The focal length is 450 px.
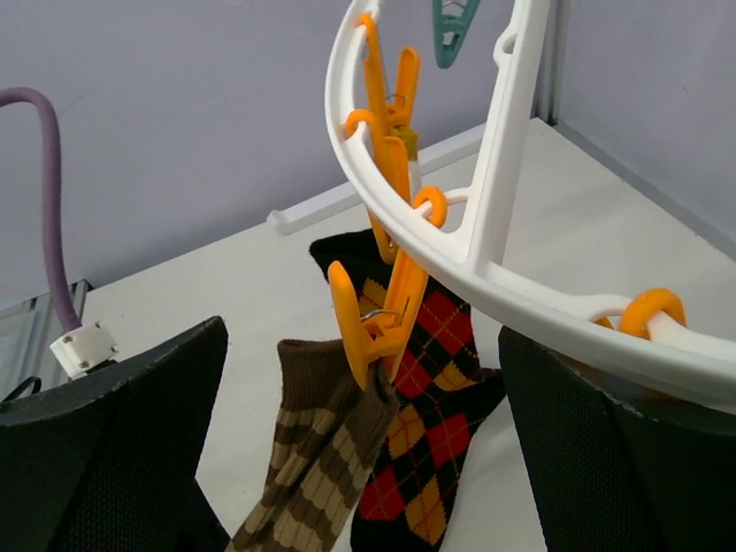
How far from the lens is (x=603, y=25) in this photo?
1.663 feet

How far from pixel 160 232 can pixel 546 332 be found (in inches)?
24.20

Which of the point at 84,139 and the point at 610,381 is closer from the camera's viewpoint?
the point at 610,381

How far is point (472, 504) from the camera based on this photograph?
34.3 centimetres

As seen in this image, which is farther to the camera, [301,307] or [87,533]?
[301,307]

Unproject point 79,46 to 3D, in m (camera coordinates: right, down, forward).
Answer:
(-0.293, -0.232, 0.450)

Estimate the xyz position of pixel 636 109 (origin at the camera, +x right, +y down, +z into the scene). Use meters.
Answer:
(0.305, -0.190, 0.510)

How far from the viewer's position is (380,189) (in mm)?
135

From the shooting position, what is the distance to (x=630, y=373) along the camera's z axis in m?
0.10

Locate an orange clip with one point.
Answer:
(370, 328)

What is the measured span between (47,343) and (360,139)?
58.9 centimetres

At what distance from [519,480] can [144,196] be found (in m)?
0.54

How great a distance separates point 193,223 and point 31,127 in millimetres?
208

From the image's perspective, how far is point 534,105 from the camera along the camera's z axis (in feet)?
2.17

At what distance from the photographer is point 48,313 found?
599 mm

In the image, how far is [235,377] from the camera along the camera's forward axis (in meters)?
0.47

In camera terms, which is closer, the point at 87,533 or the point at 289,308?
the point at 87,533

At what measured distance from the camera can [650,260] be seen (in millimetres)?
450
